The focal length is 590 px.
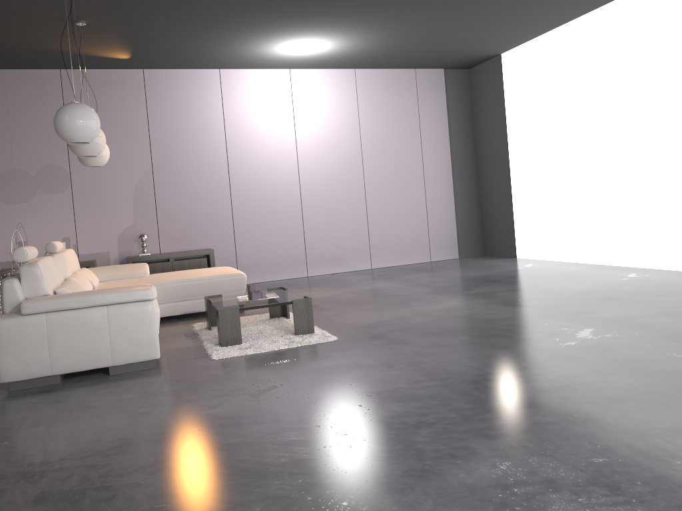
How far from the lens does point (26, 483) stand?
7.26 feet

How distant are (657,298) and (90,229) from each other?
21.1ft

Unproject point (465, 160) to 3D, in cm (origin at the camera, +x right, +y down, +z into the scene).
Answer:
(199, -106, 942)

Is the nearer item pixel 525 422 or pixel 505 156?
pixel 525 422

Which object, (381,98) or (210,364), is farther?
(381,98)

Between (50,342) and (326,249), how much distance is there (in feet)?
17.3

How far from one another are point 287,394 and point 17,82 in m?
6.25

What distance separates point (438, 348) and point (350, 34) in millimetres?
4532

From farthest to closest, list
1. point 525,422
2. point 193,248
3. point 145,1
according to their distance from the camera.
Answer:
point 193,248
point 145,1
point 525,422

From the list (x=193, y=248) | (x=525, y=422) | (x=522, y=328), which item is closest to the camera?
(x=525, y=422)

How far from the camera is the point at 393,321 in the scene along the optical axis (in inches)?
186

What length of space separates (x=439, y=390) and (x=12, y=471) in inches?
74.0

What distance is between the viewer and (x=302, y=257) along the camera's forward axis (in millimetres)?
8502

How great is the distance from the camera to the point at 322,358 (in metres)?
3.73

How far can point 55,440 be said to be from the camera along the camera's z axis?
2653 millimetres

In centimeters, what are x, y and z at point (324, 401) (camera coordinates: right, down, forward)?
(-8, 85, 287)

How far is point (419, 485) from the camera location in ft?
6.36

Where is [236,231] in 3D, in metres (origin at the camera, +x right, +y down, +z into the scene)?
(-1.46, 0.08, 8.19)

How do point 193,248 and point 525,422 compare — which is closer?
point 525,422

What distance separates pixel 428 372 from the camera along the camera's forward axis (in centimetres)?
321

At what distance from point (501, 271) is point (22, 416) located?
5569mm

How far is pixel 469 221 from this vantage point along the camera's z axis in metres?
9.44

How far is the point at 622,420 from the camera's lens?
2330 millimetres
